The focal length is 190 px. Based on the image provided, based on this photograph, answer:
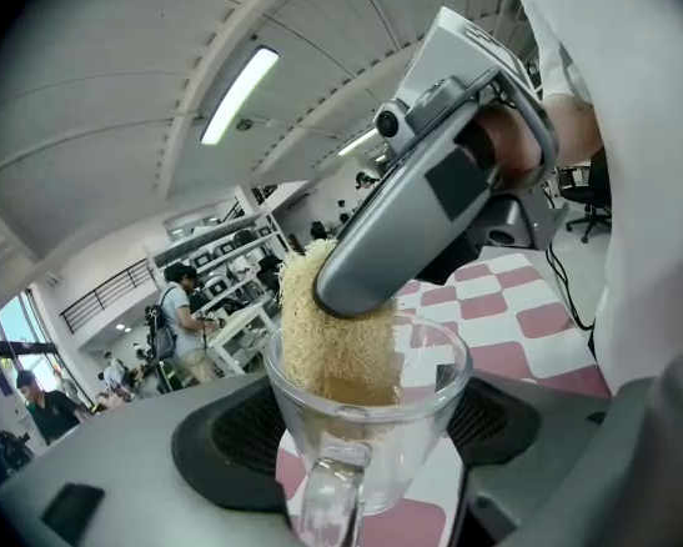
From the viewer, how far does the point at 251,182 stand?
349.4 cm

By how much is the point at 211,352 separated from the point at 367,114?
190.98 inches

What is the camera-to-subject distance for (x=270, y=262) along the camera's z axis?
2.675 metres

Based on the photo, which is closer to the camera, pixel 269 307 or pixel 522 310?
pixel 522 310

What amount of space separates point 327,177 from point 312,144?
1.626 meters

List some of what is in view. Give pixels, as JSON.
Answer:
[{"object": "clear glass cup", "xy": [382, 453]}]

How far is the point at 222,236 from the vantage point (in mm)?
2867

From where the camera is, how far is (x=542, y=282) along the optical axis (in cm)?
23.4

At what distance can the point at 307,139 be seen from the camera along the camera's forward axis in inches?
130.79

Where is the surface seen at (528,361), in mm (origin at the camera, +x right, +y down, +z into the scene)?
(233, 113, 156)

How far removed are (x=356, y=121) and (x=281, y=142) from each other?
1663mm

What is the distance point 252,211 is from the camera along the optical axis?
336.5cm

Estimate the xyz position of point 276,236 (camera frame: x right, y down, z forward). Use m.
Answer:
(-1.228, -0.692, 3.490)

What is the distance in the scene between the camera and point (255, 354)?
2.285 m

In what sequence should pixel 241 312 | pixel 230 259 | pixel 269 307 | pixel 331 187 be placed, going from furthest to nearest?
1. pixel 331 187
2. pixel 269 307
3. pixel 230 259
4. pixel 241 312

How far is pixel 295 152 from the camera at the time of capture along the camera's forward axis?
3.636 metres

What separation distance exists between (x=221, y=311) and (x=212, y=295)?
1.471ft

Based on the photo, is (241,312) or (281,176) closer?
(241,312)
